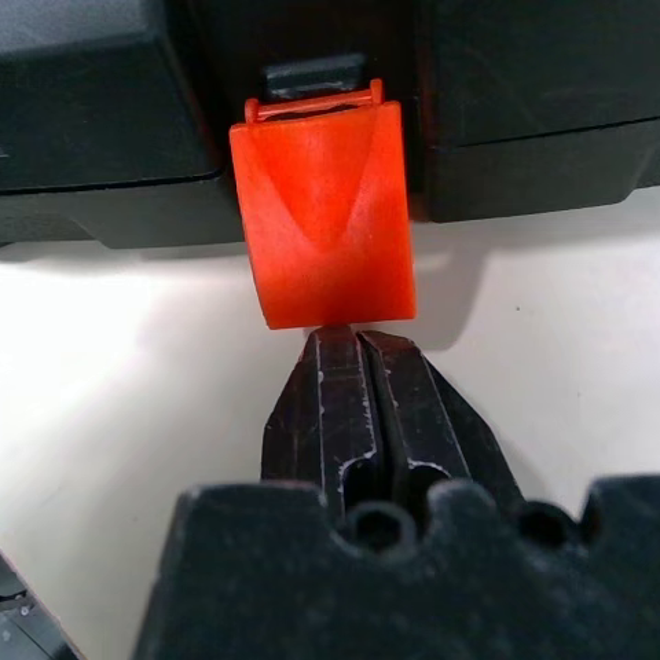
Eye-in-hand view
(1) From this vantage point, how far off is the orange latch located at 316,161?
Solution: 8.6 centimeters
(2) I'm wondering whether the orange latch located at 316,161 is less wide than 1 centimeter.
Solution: no
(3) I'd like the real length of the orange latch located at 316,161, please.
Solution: 3.8 centimeters
